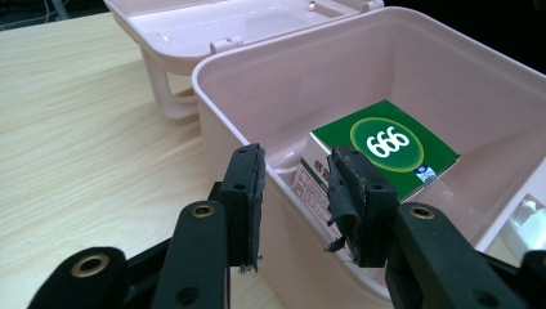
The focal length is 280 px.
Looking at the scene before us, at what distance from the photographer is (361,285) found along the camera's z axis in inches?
3.29

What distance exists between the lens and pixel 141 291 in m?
0.062

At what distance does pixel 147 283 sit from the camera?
6.4 centimetres

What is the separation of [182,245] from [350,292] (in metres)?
0.080

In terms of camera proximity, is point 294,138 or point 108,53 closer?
point 294,138

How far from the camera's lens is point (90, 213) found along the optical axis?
227 millimetres

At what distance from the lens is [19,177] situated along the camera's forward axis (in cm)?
24.0

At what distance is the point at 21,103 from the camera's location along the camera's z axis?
0.292 meters

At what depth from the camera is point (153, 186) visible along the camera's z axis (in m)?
0.250

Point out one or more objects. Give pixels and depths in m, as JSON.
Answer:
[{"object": "circle", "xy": [386, 148], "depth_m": 0.200}]

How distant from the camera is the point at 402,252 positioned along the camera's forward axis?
6.9 cm

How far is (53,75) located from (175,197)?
230mm

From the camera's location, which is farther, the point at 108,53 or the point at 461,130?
the point at 108,53

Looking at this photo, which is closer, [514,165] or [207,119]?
[207,119]

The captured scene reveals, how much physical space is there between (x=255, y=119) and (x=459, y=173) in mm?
204

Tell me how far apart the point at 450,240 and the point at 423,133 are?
17.6cm

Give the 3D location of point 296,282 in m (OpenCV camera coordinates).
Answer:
(0.013, 0.072, 0.157)

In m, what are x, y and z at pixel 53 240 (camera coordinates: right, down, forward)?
(-0.167, 0.065, 0.211)
